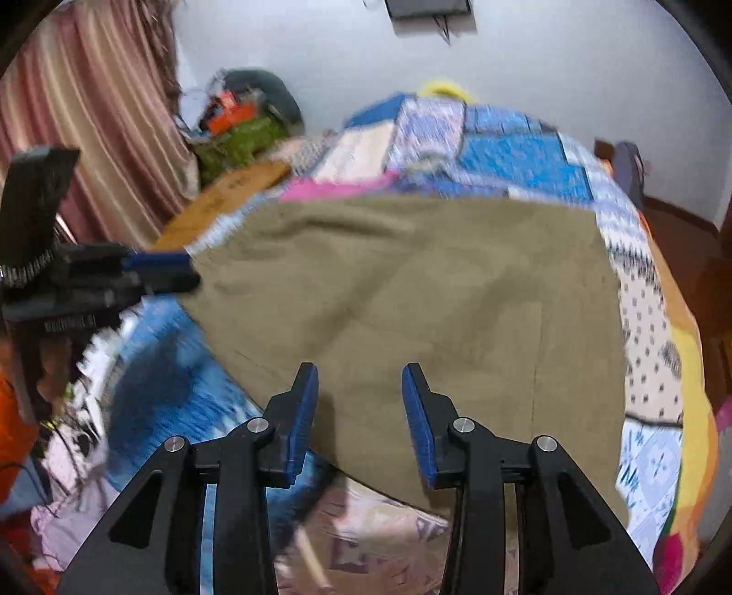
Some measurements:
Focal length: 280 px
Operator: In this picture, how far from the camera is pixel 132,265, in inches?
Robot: 6.3
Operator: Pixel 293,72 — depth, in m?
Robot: 1.254
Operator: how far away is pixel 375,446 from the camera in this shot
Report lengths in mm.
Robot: 125
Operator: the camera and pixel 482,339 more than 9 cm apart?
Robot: yes
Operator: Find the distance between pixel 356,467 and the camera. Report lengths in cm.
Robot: 11.9
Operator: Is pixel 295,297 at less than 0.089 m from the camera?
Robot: no
